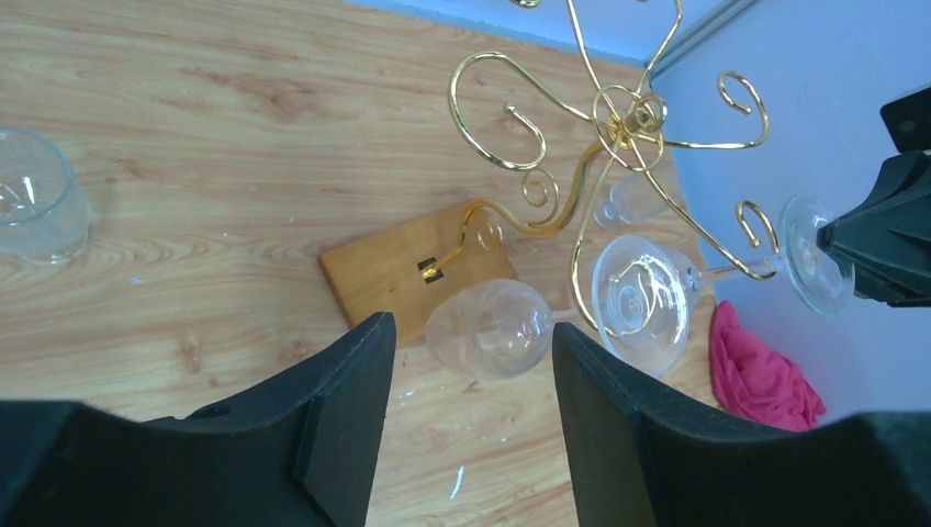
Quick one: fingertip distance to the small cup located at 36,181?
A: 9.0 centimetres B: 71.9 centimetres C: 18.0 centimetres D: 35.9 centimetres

D: 35.9 centimetres

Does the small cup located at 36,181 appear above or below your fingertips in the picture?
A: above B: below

A: above

